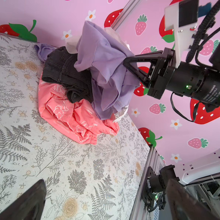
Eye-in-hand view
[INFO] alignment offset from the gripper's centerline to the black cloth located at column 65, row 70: left: 13 cm and up: 3 cm
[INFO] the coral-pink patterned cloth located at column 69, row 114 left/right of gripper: left
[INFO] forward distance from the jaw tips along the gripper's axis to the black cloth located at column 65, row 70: 35 cm
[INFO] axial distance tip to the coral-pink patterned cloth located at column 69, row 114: 28 cm
